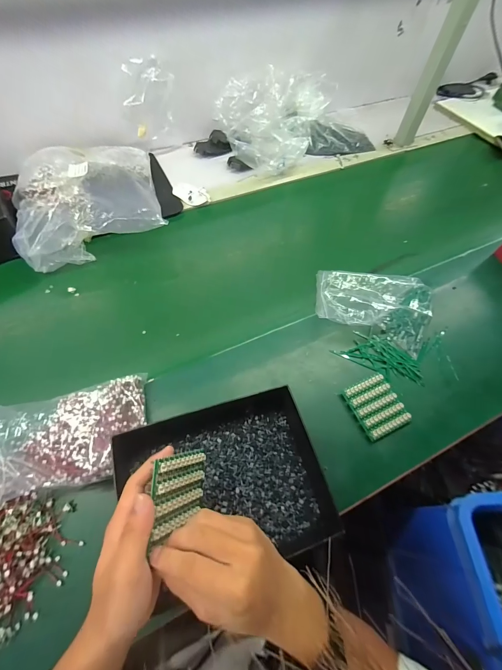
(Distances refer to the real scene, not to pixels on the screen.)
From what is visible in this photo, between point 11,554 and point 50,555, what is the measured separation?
0.04 m

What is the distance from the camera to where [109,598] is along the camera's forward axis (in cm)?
22.6

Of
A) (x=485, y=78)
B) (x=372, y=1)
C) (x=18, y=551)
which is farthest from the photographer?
(x=485, y=78)

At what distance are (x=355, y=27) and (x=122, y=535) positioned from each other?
1.30 metres

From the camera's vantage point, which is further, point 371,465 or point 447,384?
point 447,384

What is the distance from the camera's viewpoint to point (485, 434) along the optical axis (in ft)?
2.50

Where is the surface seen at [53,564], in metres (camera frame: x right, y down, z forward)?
(-0.246, 0.286, 0.372)

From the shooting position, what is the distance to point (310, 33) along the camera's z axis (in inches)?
32.71

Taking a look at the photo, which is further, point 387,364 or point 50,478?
point 387,364

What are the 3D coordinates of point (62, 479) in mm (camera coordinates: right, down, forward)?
(-246, 189, 388)

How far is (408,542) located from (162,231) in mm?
874

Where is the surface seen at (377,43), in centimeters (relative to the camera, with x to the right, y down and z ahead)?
(39.8, -91.1, 92.1)

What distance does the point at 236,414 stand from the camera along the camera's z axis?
43.4cm

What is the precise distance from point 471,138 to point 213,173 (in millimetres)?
915

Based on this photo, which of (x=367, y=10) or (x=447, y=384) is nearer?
(x=447, y=384)

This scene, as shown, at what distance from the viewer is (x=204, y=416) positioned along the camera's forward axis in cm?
42.6

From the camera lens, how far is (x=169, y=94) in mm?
746

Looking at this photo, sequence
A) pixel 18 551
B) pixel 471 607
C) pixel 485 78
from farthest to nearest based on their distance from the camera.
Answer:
1. pixel 485 78
2. pixel 471 607
3. pixel 18 551

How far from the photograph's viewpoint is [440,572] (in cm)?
52.6

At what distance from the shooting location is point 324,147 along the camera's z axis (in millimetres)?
858

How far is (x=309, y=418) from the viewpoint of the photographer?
1.584ft

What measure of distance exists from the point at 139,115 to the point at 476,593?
3.830ft

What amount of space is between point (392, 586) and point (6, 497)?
820 mm
